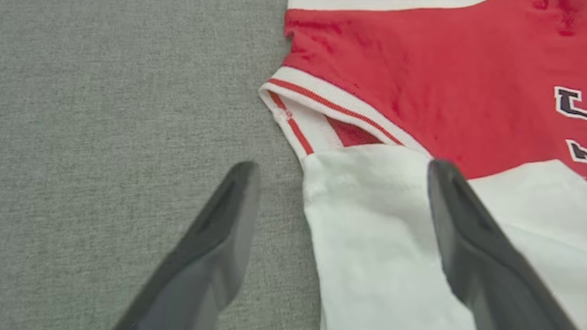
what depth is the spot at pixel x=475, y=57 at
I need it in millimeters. 232mm.
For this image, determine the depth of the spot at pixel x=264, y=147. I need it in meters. 0.200m.
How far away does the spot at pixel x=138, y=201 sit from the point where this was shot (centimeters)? 18.4cm.
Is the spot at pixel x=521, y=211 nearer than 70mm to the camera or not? Nope.
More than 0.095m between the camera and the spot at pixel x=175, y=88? Yep.
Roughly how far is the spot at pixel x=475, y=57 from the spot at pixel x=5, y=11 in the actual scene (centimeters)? 26.2cm.
